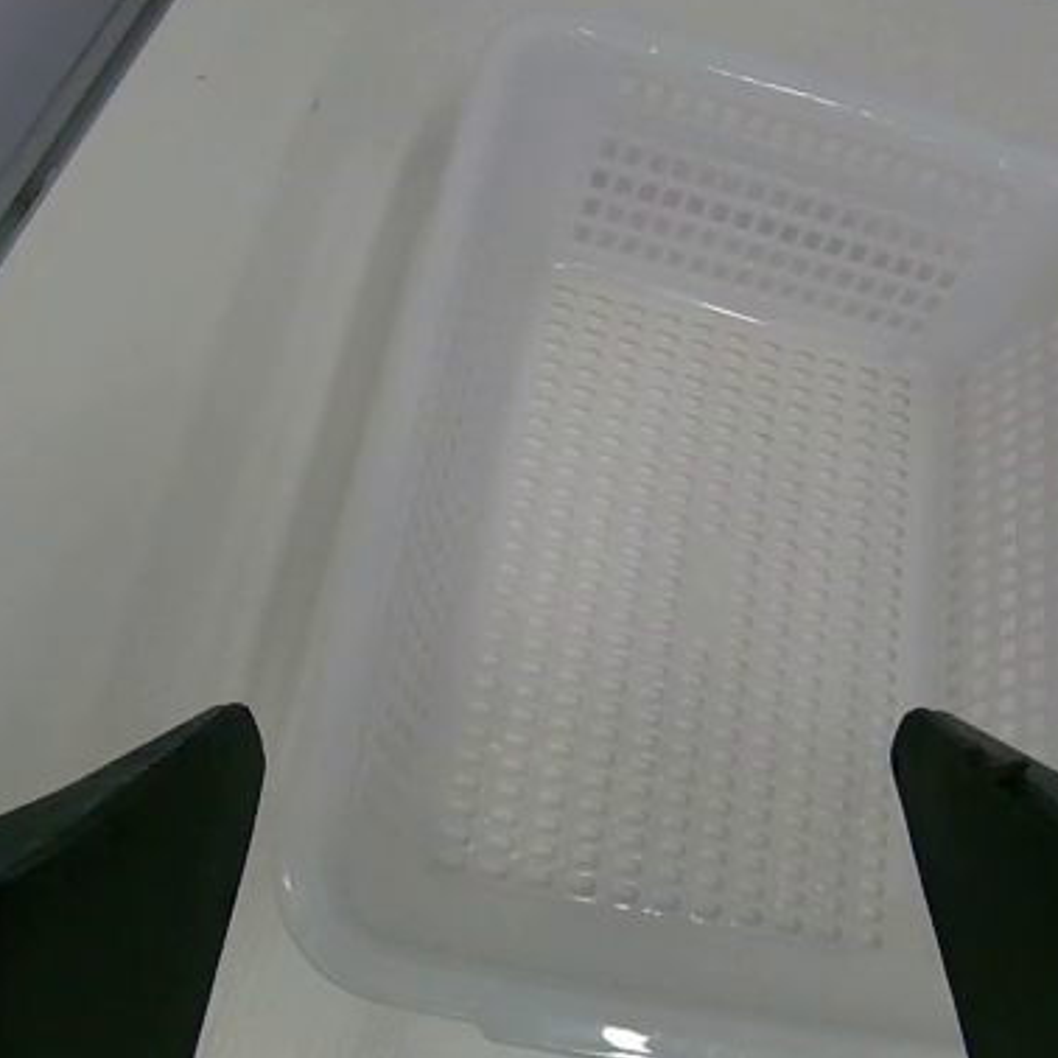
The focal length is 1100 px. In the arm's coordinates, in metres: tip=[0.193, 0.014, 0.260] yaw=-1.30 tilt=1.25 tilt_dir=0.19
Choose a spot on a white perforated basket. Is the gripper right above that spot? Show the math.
White perforated basket: at (759, 457)
Spot straight below the gripper: (437, 910)
Offset right in the picture ≈ 0.125 m
Offset up in the picture ≈ 0.190 m
Picture right, in the arm's axes = (cos(yaw), sin(yaw)) = (cos(-1.30), sin(-1.30)) = (0.267, -0.964)
Picture up, in the arm's axes = (-sin(yaw), cos(yaw)) = (0.964, 0.267)
Move = offset right × picture right + offset up × picture up = 0.125 × (0.267, -0.964) + 0.190 × (0.964, 0.267) = (0.217, -0.070) m
Goal = tip + move = (0.193, 0.014) + (0.217, -0.070) = (0.410, -0.056) m
Length of the move = √(0.217² + (-0.070)²) = 0.228 m
Lined up (within 0.02 m)? 0.228 ≥ 0.02, so no
